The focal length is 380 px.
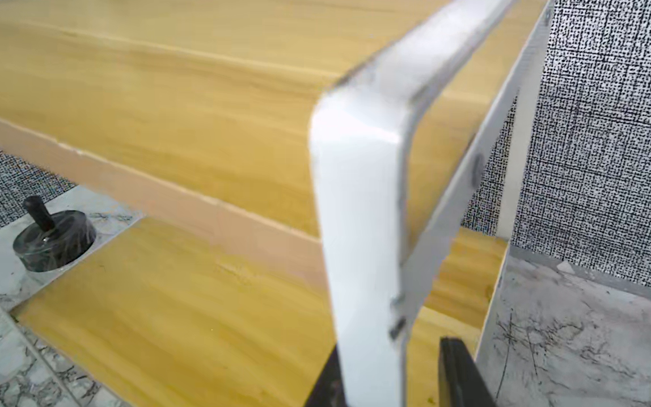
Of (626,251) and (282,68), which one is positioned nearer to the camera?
(282,68)

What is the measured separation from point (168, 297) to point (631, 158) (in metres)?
0.456

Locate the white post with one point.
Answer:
[370,231]

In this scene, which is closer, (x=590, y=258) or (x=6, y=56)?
(x=6, y=56)

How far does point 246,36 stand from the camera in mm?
157

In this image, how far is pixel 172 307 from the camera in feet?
0.972

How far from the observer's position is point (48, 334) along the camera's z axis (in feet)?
0.988

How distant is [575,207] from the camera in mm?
429

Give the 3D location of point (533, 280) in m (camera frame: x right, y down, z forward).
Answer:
(0.254, 0.088, 0.439)

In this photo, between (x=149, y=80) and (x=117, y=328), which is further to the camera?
(x=117, y=328)

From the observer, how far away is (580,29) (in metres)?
0.327

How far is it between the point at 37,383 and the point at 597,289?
2.000ft

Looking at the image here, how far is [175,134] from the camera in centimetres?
10.0

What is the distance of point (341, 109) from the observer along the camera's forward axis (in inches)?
1.80

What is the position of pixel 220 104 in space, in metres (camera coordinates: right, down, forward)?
(-0.028, -0.026, 0.110)

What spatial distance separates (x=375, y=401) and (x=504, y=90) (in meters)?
0.076

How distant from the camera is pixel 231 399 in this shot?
239 mm

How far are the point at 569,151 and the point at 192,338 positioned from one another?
0.407 metres
